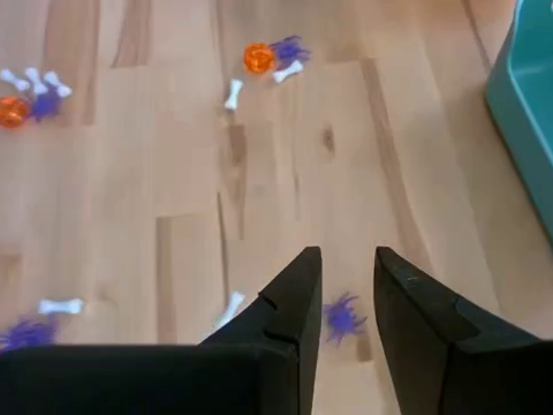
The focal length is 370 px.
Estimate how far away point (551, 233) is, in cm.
24.8
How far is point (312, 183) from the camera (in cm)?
26.5
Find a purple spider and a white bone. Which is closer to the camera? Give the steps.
Purple spider: pixel (342, 322), depth ≈ 23.6 cm
White bone: pixel (294, 68), depth ≈ 29.2 cm
Comparison: 23.6 < 29.2
Closer: purple spider
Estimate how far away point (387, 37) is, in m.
0.308
